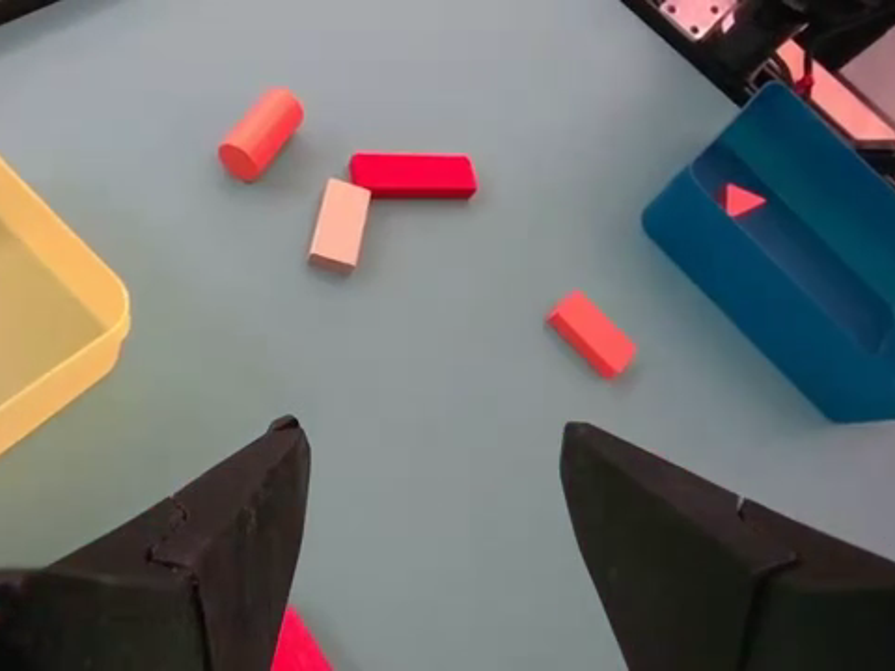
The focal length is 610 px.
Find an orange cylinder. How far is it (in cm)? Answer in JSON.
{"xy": [252, 146], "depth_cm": 37.8}
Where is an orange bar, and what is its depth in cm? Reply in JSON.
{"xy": [334, 250], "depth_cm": 38.1}
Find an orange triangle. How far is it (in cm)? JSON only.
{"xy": [741, 198], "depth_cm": 49.7}
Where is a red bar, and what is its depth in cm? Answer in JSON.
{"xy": [401, 176], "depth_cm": 41.8}
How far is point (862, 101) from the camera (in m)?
0.65
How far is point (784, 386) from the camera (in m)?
0.47
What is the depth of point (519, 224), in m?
0.45
